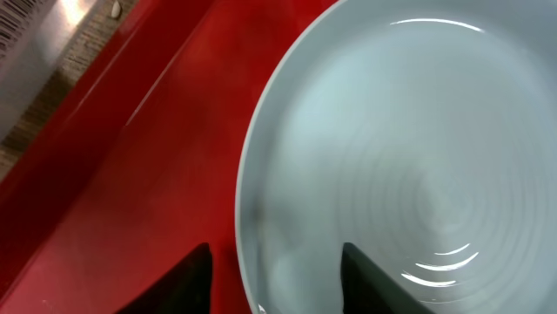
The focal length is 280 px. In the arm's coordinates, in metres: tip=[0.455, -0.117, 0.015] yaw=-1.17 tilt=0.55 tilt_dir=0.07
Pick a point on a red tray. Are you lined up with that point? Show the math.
Red tray: at (118, 186)
Going straight down, the gripper lands at: (268, 246)
Error right in the picture ≈ -0.057 m
Error up in the picture ≈ 0.023 m
Picture right, in the arm's axes = (cos(yaw), sin(yaw)) = (cos(-1.17), sin(-1.17)) = (0.390, -0.921)
Picture up, in the arm's axes = (-sin(yaw), cos(yaw)) = (0.921, 0.390)
Move = error right * picture right + error up * picture up = -0.057 * (0.390, -0.921) + 0.023 * (0.921, 0.390) = (-0.001, 0.061) m
Goal = tip + move = (0.455, -0.117) + (-0.001, 0.061) = (0.454, -0.056) m
Distance to move = sqrt((-0.001)^2 + 0.061^2) = 0.061 m
Lined up (within 0.02 m)? 0.061 >= 0.02, so no
